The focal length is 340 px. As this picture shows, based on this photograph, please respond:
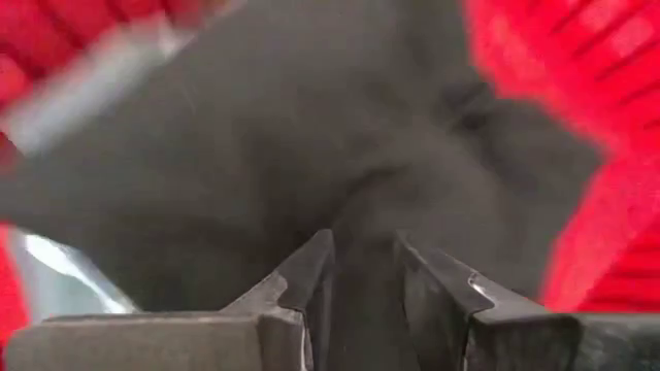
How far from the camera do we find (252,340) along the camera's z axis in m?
0.036

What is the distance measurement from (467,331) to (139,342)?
0.051 metres

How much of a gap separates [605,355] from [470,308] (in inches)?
0.96

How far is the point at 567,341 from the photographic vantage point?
0.121ft

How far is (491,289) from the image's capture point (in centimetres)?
6.7

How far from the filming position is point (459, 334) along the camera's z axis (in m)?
0.062

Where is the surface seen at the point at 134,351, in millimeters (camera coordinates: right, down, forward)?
(-22, 18, 37)

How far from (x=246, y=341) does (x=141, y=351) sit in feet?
0.039

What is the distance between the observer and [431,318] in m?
0.076

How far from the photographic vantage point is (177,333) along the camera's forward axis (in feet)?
0.117

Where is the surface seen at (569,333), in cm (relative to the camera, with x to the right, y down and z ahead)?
(2.6, 1.6, 3.7)

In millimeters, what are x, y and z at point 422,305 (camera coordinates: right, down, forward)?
(22, 29, 81)

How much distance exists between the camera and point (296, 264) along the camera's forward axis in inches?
3.14

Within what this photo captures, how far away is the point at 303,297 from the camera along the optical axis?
64 millimetres

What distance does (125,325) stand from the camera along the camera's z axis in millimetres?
35
